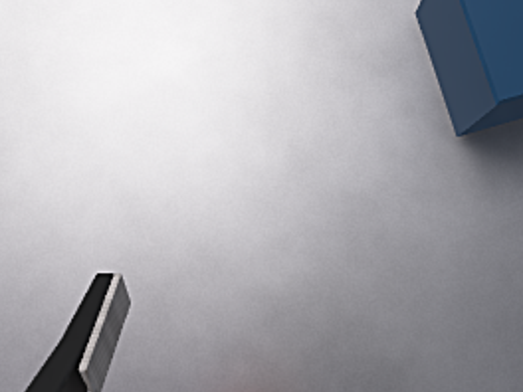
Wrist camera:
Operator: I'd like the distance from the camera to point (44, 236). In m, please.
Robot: 0.261 m
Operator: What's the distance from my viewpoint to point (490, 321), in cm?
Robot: 24.7 cm
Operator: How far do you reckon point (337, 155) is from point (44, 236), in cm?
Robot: 11.5 cm
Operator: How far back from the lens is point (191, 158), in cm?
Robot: 26.1 cm
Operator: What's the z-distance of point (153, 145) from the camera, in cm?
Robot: 26.2 cm
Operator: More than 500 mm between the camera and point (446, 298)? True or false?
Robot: False
